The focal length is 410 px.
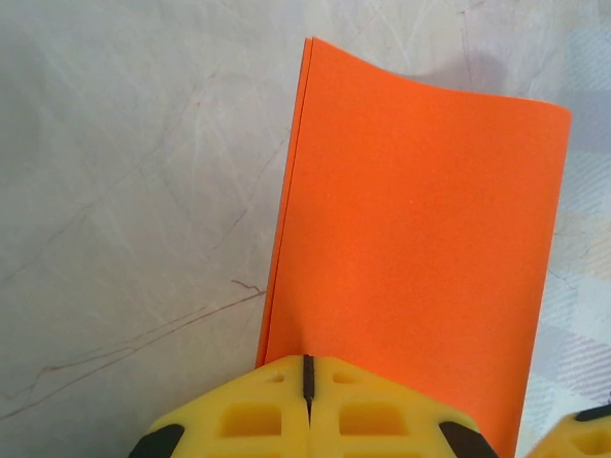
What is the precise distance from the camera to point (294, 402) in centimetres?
6.9

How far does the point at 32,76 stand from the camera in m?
0.049

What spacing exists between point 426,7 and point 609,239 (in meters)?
0.296

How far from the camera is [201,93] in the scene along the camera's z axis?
0.064 meters

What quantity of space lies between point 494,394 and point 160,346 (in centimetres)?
10.4

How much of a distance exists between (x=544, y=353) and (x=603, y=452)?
0.494 feet

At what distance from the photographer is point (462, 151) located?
105 mm

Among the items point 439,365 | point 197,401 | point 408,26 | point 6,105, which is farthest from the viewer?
point 439,365

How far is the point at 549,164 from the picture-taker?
11.3 cm

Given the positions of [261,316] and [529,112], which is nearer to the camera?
[261,316]

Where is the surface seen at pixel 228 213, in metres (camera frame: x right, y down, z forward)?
(-0.014, -0.003, 0.072)

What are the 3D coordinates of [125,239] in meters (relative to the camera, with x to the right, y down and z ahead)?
(-0.027, 0.002, 0.061)

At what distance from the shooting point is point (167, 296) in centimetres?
6.8

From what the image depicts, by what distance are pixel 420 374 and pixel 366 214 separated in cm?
5.2

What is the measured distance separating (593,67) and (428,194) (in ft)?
0.519

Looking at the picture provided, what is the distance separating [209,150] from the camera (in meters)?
0.067

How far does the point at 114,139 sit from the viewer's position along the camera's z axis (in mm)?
57

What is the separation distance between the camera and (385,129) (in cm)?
9.2

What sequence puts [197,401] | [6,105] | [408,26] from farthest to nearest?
[408,26] → [197,401] → [6,105]

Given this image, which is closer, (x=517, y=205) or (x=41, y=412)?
(x=41, y=412)

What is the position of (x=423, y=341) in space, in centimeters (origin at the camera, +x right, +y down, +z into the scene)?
(3.3, 3.1, 11.1)

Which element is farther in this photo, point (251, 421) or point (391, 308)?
point (391, 308)

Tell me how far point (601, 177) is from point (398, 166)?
22.2cm
